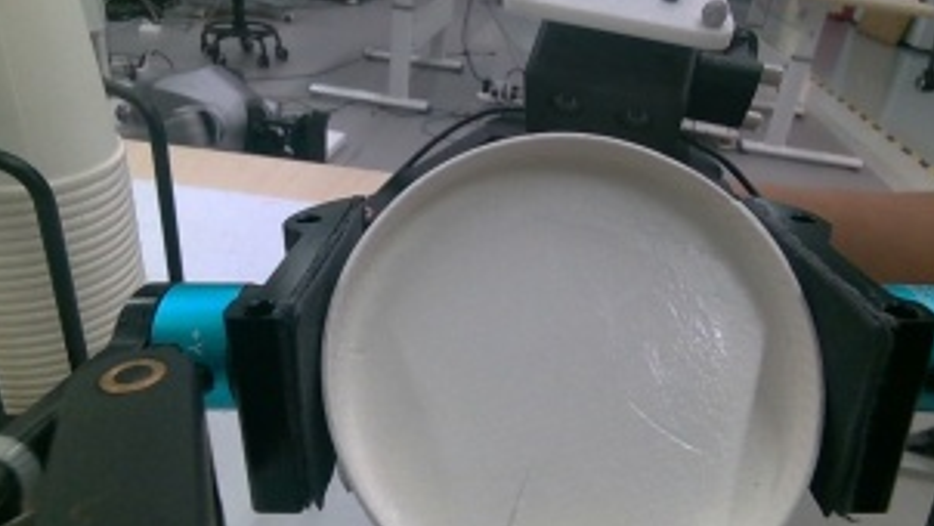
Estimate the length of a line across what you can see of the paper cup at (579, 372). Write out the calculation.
Actual size ~ 6.0 cm
Edges: (323, 372), (821, 372)
Apparent size = 821 - 323 = 498 px
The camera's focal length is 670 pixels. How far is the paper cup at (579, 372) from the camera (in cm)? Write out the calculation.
Distance = focal length * actual size / apparent size = 670 * 6.0 / 498 = 8.1 cm
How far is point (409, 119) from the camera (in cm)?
266.1
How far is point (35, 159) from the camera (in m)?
0.23
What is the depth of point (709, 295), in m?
0.08
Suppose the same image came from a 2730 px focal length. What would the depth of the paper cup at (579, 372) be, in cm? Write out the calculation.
Distance = focal length * actual size / apparent size = 2730 * 6.0 / 498 = 32.9 cm
